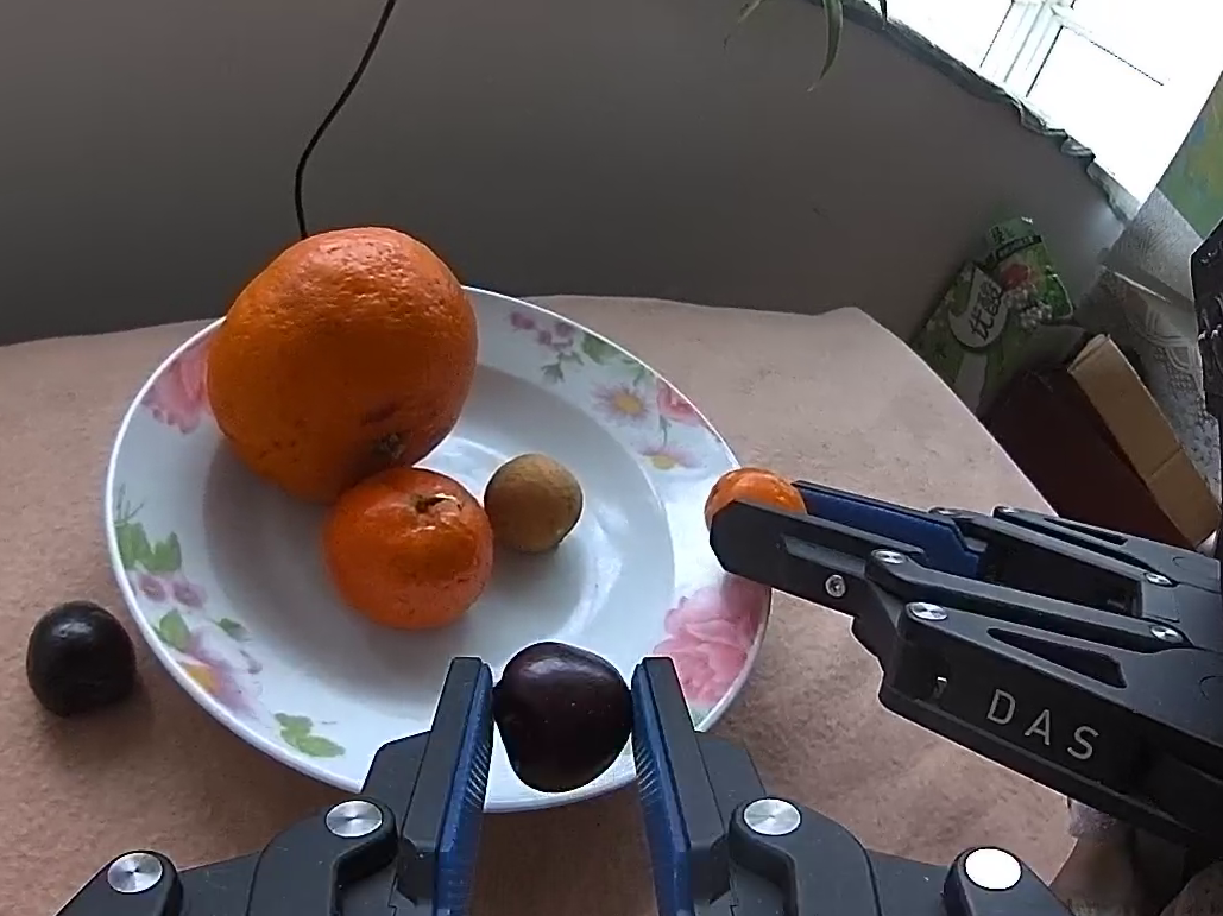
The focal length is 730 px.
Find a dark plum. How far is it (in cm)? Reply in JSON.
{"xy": [559, 713], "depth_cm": 11.0}
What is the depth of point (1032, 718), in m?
0.093
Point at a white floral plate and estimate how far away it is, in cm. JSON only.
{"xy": [672, 520], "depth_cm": 21.8}
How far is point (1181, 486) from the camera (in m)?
0.571
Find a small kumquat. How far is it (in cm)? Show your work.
Position in the image: (748, 491)
Edges: (708, 496), (795, 487)
Size in pixels = √((795 - 708)² + (496 - 487)²) = 87 px
True size ≈ 2.3 cm
Depth = focal length · true size / size in pixels = 730 · 2.3 / 87 = 19.3 cm
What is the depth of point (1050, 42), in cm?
137.2
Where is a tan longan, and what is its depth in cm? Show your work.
Position in the image: (534, 504)
Edges: (518, 455), (550, 551)
Size in pixels = √((550 - 518)² + (551 - 455)²) = 101 px
True size ≈ 2.8 cm
Depth = focal length · true size / size in pixels = 730 · 2.8 / 101 = 20.2 cm
